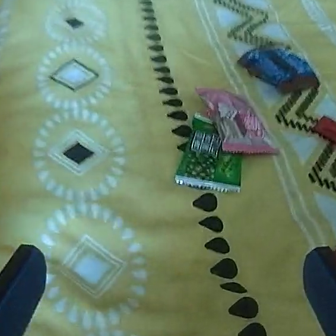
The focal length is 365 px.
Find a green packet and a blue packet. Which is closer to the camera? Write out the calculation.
Green packet: pixel (209, 165), depth ≈ 28.6 cm
Blue packet: pixel (279, 67), depth ≈ 35.9 cm
Depths: 28.6 < 35.9
Closer to the camera: green packet
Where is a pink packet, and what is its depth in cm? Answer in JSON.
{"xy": [235, 123], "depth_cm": 30.4}
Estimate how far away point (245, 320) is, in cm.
21.6
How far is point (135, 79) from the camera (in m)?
0.353
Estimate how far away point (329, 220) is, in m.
0.268
